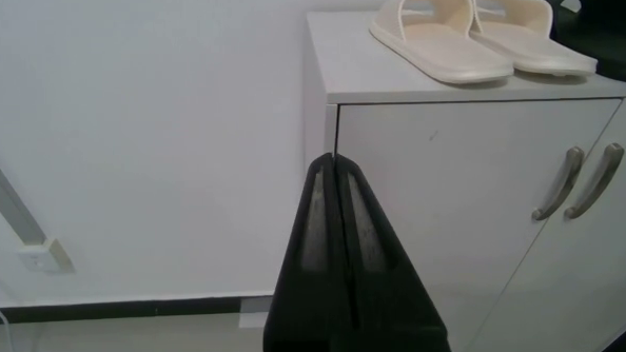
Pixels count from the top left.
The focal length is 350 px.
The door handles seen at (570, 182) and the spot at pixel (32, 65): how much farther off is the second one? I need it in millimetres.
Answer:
about 122 millimetres
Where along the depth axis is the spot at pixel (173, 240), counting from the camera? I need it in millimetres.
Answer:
about 597 millimetres
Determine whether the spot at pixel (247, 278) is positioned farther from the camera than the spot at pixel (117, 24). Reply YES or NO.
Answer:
YES
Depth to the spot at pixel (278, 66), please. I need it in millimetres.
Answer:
about 440 millimetres
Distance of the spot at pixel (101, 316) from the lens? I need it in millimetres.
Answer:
about 689 millimetres
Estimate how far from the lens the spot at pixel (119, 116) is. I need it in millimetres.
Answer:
about 458 millimetres
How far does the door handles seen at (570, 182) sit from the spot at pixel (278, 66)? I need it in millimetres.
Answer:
about 334 millimetres
